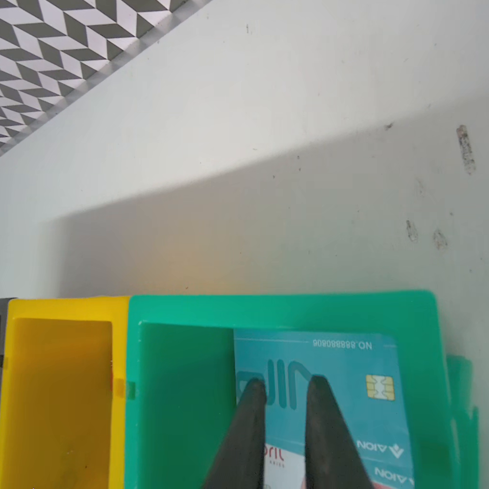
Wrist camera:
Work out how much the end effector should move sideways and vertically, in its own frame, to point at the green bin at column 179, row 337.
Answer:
left: 4 centimeters / down: 2 centimeters
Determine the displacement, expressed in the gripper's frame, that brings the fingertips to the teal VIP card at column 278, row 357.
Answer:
right: 1 centimeter / down: 4 centimeters / forward: 5 centimeters
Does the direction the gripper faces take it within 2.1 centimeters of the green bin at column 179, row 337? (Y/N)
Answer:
N
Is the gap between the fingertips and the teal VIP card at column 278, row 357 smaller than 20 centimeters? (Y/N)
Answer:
Y
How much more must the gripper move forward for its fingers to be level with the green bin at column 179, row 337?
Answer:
4 centimeters
